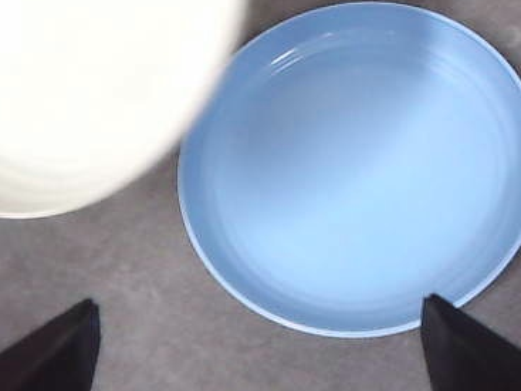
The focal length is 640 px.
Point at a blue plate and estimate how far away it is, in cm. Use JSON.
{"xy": [362, 167], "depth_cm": 37.1}
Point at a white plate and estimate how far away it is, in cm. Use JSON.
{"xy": [57, 17], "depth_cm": 28.1}
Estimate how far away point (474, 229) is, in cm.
33.8
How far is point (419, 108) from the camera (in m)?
0.376
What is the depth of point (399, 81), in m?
0.385
